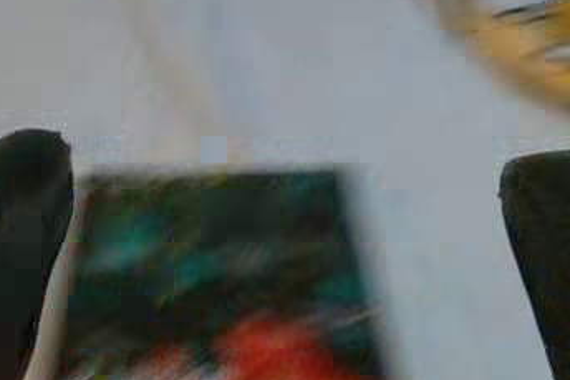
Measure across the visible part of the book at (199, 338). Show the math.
Physical size ≈ 13.5 cm
Edges: (63, 338), (376, 338)
Apparent size = 376 - 63 = 313 px
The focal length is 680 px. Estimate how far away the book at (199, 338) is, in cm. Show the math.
Distance from the camera = focal length * physical size / apparent size = 680 * 13.5 / 313 = 29.3 cm
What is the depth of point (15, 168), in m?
0.09
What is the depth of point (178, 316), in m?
0.30
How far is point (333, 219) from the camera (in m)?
0.34
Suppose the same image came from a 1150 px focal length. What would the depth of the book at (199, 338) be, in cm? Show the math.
Distance from the camera = focal length * physical size / apparent size = 1150 * 13.5 / 313 = 49.6 cm
